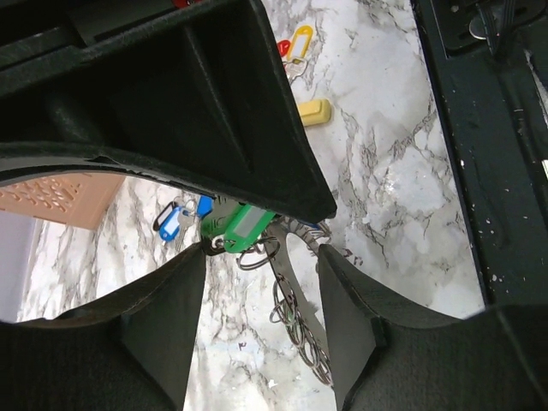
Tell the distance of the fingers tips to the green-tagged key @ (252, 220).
about 2.3 cm
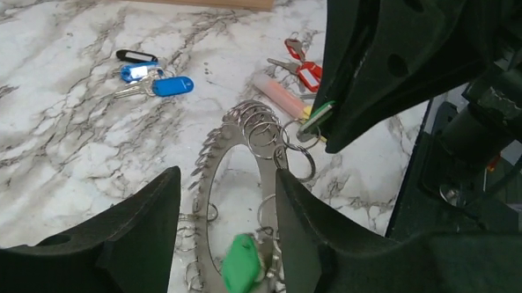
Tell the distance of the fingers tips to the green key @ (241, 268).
about 5.9 cm
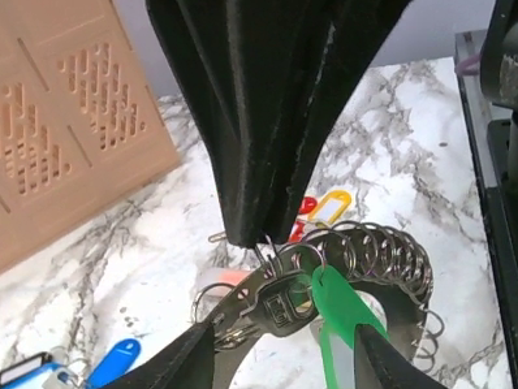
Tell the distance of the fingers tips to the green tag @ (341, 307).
about 3.2 cm
